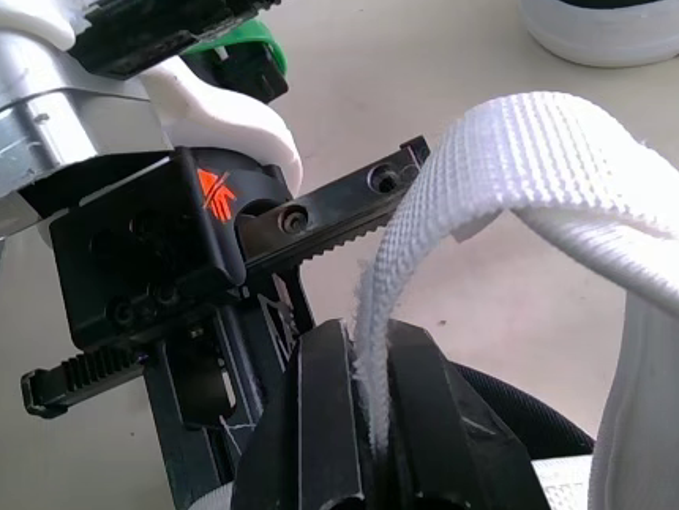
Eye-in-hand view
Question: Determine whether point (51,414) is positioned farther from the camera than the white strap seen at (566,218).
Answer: Yes

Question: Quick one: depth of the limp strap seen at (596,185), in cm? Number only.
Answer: 6.0

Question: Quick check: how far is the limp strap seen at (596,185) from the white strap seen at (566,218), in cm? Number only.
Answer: 0.4

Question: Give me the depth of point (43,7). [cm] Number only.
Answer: 7.2

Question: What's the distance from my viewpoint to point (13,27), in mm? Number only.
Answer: 70

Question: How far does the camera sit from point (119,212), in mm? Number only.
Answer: 119

